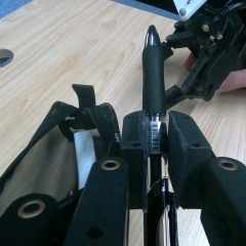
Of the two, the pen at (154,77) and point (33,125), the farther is point (33,125).
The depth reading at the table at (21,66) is thirty-five centimetres.
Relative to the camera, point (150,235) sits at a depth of eight centimetres.
